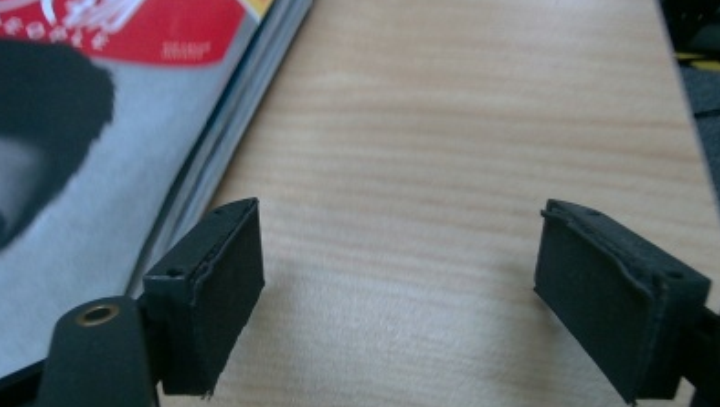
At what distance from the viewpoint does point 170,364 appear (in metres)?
0.07

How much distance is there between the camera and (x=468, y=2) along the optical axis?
6.64 inches

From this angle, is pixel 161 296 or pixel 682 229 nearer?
pixel 161 296

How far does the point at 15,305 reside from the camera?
111 mm

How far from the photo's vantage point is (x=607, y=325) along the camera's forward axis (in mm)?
67

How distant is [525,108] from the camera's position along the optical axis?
13.9cm

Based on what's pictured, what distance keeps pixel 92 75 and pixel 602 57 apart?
0.20 meters

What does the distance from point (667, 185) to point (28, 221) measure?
0.20m

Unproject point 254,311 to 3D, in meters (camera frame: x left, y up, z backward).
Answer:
(0.029, -0.030, -0.110)

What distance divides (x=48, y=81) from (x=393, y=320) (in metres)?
0.15

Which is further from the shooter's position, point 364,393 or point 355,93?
point 355,93

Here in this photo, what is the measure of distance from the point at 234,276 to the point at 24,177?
10.3 centimetres

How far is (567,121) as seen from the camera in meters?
0.14

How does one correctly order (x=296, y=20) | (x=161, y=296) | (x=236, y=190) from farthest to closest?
(x=296, y=20) > (x=236, y=190) > (x=161, y=296)

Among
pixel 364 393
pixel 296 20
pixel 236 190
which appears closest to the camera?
pixel 364 393

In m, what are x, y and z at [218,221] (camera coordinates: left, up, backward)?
(0.029, -0.004, -0.081)

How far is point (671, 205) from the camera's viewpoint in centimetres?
11.9

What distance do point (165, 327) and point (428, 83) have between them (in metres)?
0.12

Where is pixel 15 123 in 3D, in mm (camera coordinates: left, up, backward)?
(122, 28, -140)

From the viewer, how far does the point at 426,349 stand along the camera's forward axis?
10.4 cm

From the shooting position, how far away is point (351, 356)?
0.340 ft

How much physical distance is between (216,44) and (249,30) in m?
0.01
